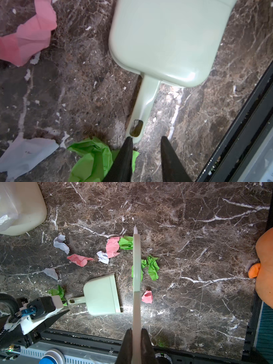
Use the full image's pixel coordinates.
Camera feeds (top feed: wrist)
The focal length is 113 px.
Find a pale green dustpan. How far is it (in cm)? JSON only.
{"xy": [171, 33], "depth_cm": 11.1}
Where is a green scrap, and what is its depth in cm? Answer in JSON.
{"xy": [92, 158], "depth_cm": 11.5}
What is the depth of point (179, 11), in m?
0.111
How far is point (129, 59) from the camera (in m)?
0.110
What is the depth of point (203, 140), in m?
0.155
